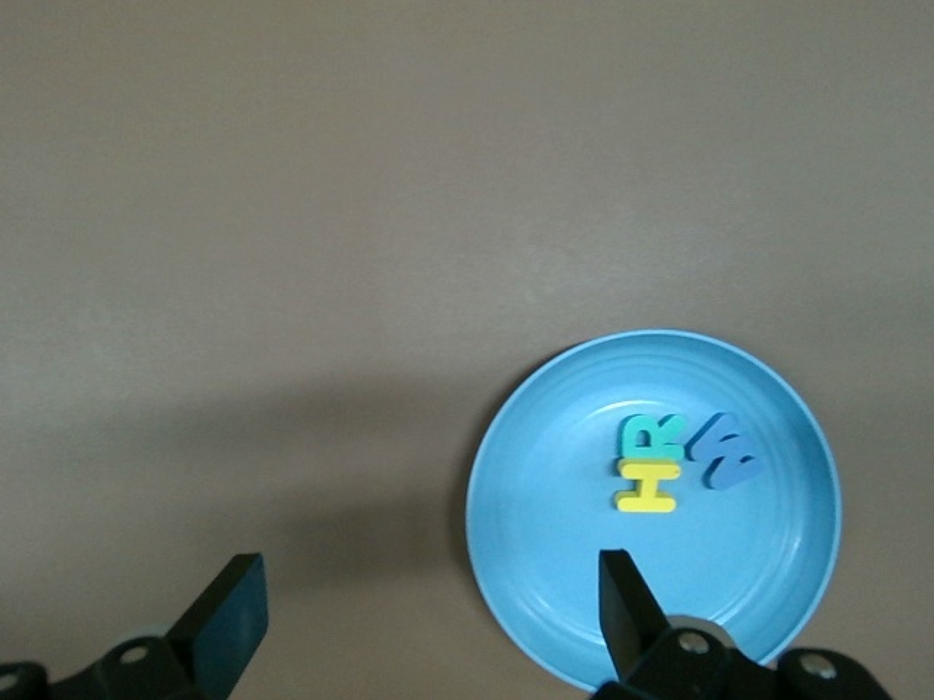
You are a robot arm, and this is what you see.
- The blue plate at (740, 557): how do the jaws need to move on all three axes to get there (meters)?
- Right 0.163 metres, down 0.072 metres, forward 0.140 metres
